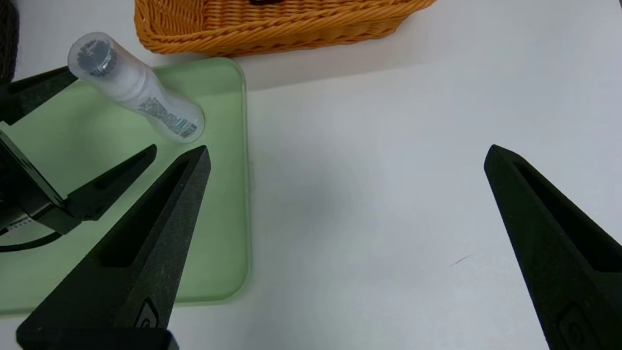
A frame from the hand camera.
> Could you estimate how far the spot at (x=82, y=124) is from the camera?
About 43.6 centimeters.
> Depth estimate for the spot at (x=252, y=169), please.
About 39.0 centimeters.
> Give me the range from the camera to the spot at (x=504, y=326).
About 31.6 centimeters.
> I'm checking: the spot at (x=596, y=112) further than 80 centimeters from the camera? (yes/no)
No.
